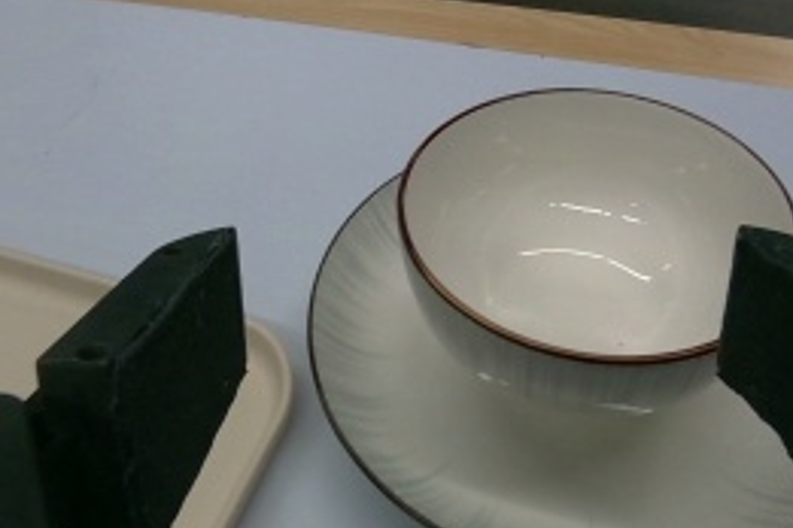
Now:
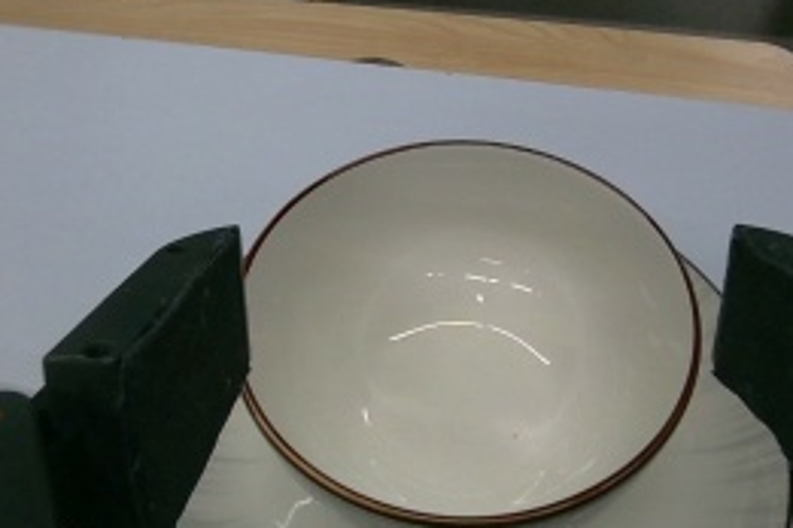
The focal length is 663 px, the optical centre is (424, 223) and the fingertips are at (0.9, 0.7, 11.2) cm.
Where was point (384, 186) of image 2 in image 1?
[514, 123]
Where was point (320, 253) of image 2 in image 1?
[459, 176]
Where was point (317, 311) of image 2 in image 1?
[453, 225]
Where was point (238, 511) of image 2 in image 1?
[380, 392]
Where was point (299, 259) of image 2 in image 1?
[442, 180]
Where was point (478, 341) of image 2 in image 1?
[585, 266]
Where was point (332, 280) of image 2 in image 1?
[466, 201]
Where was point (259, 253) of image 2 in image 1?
[413, 171]
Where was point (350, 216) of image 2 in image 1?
[485, 147]
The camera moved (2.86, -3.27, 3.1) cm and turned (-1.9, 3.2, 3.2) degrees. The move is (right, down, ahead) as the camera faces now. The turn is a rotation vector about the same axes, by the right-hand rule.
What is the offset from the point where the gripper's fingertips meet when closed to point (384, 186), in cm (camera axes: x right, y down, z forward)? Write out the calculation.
Same point in image 1: (514, 123)
Lens distortion: small
With the camera's turn undone = (514, 123) rotated by (1.9, -3.2, -3.2) degrees = (471, 97)
Shift in y = 97 - 186 = -89 px
Pixels from centre = 97 - 223 = -126 px
Depth = (focal length * move down - pixels from centre * move ahead) / shift = (663 * (-3.27) - (-126) * 3.1) / (-89) = (-2168.01 - (-390.6)) / (-89) = -1777.41 / (-89) = 20.0 cm
Right of the camera = (x - centre x) * depth / focal length = (384 - 424) * 20.0 / 663 = -1.2 cm
Down from the camera = (y - centre y) * depth / focal length = (186 - 223) * 20.0 / 663 = -1.1 cm
Offset = (right, down, depth) - fingertips = (-1.2, -1.1, 20.0) - (0.9, 0.7, 11.2) = (-2.1, -1.8, 8.8) cm
If I closed now, would that point be between the fingertips? no
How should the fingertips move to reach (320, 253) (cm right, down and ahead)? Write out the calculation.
Same point in image 1: (459, 176)
Lens distortion: small
With the camera's turn undone = (459, 176) rotated by (1.9, -3.2, -3.2) degrees = (419, 153)
Shift in y = 153 - 253 = -100 px
Pixels from centre = 153 - 223 = -70 px
Depth = (focal length * move down - pixels from centre * move ahead) / shift = (663 * (-3.27) - (-70) * 3.1) / (-100) = (-2168.01 - (-217)) / (-100) = -1951.01 / (-100) = 19.5 cm
Right of the camera = (x - centre x) * depth / focal length = (320 - 424) * 19.5 / 663 = -3.1 cm
Down from the camera = (y - centre y) * depth / focal length = (253 - 223) * 19.5 / 663 = 0.9 cm
Offset = (right, down, depth) - fingertips = (-3.1, 0.9, 19.5) - (0.9, 0.7, 11.2) = (-4.0, 0.2, 8.3) cm
If I closed now, would that point be between the fingertips? no
